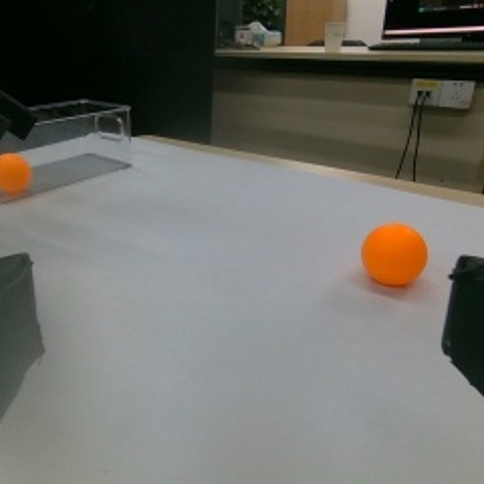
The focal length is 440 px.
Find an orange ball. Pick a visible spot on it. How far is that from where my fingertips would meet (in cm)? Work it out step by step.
Where the fingertips would meet: at (233, 267), depth ≈ 11.2 cm
Orange ball: at (394, 251), depth ≈ 26.9 cm
Forward = object depth - fingertip depth = 26.9 - 11.2 = 15.7 cm
Right of the fingertips ≈ 11.1 cm
Down from the fingertips ≈ -0.1 cm
Distance = √(forward² + right² + down²) = √(15.7² + 11.1² + (-0.1)²) = 19.2 cm
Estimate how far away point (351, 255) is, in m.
0.325
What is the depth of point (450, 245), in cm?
33.5
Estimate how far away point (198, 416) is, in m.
0.195
